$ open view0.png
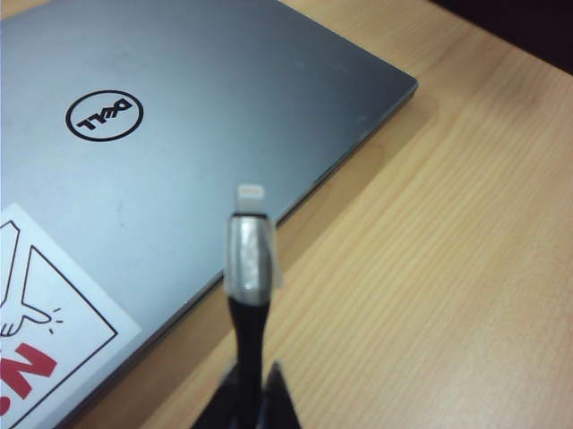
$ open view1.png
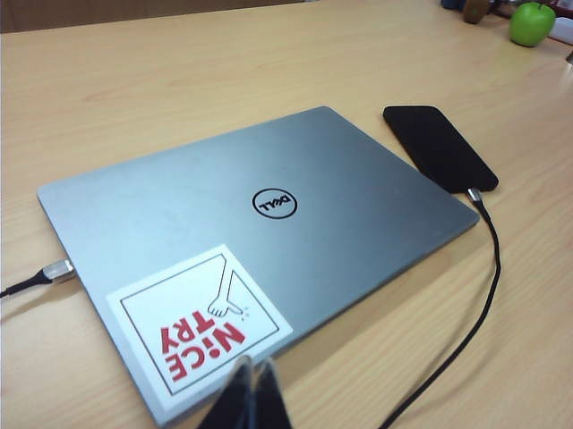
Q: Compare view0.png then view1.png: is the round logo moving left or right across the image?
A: Right
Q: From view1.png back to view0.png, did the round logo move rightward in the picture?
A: No
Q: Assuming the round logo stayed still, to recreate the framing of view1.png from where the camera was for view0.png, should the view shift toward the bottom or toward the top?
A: Toward the top
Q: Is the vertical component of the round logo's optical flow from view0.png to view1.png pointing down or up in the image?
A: Down
